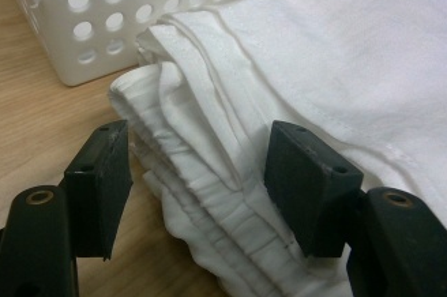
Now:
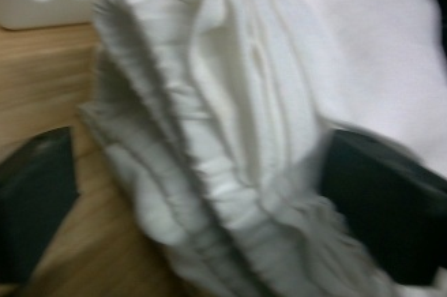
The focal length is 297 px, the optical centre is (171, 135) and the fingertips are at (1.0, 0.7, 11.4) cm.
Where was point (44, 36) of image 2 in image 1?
[95, 85]
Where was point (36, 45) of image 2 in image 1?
[90, 93]
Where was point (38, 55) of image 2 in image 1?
[93, 99]
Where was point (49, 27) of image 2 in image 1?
[98, 79]
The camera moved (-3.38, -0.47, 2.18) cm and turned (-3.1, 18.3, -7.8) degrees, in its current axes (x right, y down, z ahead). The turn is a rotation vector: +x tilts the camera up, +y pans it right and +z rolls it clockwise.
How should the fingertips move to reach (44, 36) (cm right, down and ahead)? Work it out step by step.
Match in image 1: (95, 85)
Lens distortion: small
With the camera's turn undone = (95, 85) rotated by (3.1, -18.3, 7.8) degrees = (-10, 41)
Shift in x = -10 - 44 = -54 px
Pixels from centre = -10 - 171 = -181 px
Depth = (focal length * move right - pixels from centre * move ahead) / shift = (297 * (-3.38) - (-181) * 2.18) / (-54) = (-1003.86 - (-394.58)) / (-54) = -609.28 / (-54) = 11.3 cm
Right of the camera = (x - centre x) * depth / focal length = (44 - 171) * 11.3 / 297 = -4.8 cm
Down from the camera = (y - centre y) * depth / focal length = (36 - 135) * 11.3 / 297 = -3.8 cm
Offset = (right, down, depth) - fingertips = (-4.8, -3.8, 11.3) - (1.0, 0.7, 11.4) = (-5.8, -4.5, -0.1) cm
If I closed now, would that point be between the fingertips? no
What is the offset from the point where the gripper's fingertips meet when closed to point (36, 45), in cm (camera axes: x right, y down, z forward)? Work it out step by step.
Match in image 1: (90, 93)
Lens distortion: small
With the camera's turn undone = (90, 93) rotated by (3.1, -18.3, 7.8) degrees = (-18, 49)
Shift in x = -18 - 36 = -54 px
Pixels from centre = -18 - 171 = -189 px
Depth = (focal length * move right - pixels from centre * move ahead) / shift = (297 * (-3.38) - (-189) * 2.18) / (-54) = (-1003.86 - (-412.02)) / (-54) = -591.84 / (-54) = 11.0 cm
Right of the camera = (x - centre x) * depth / focal length = (36 - 171) * 11.0 / 297 = -5.0 cm
Down from the camera = (y - centre y) * depth / focal length = (45 - 135) * 11.0 / 297 = -3.3 cm
Offset = (right, down, depth) - fingertips = (-5.0, -3.3, 11.0) - (1.0, 0.7, 11.4) = (-6.0, -4.0, -0.4) cm
If I closed now, would that point be between the fingertips? no
